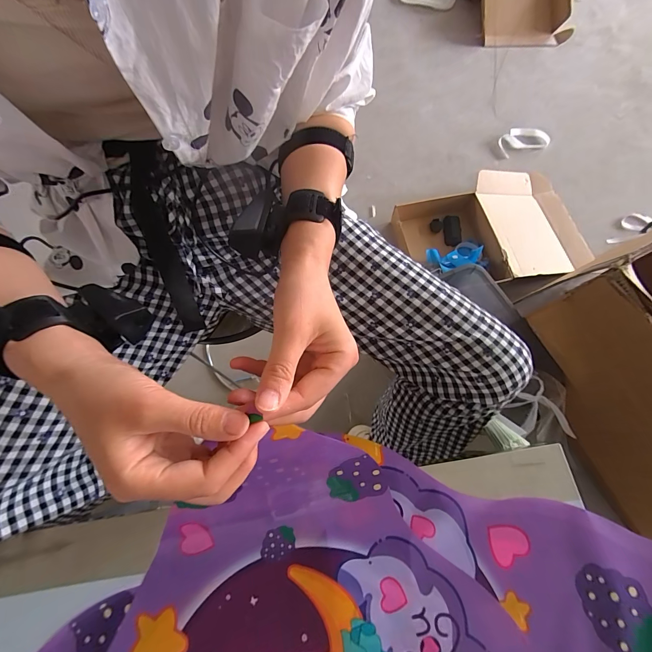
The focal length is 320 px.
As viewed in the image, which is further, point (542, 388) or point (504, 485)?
point (542, 388)

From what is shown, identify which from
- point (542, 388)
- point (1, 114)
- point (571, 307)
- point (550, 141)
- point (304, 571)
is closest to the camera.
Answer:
point (1, 114)

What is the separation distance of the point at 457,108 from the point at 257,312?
1.34 metres

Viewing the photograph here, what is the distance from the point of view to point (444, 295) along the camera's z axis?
39.3 cm

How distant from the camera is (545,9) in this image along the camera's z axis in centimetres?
140.1

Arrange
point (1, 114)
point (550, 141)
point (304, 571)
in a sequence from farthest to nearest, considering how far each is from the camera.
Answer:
point (550, 141)
point (304, 571)
point (1, 114)

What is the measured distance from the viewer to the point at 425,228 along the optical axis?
1.04m

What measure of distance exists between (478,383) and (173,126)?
1.295 ft

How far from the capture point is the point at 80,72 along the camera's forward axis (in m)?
0.21

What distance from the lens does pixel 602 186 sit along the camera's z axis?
1.05 meters

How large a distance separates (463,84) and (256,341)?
134.6 cm

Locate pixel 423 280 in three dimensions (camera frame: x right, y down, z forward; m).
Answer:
(0.123, -0.058, 0.398)

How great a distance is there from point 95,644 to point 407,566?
35.0cm

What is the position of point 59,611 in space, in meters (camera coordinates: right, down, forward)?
(-0.297, 0.319, 0.352)

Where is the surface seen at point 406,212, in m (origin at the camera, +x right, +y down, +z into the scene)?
(0.270, -0.380, 1.057)

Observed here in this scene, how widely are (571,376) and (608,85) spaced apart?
137.8 centimetres

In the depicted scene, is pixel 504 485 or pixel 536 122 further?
pixel 536 122

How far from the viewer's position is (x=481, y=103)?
1255mm

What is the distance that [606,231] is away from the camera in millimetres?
1028

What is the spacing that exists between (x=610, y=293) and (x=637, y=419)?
0.745ft

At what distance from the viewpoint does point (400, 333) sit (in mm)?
389

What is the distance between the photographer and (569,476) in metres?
0.38

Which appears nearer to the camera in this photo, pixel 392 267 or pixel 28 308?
pixel 28 308
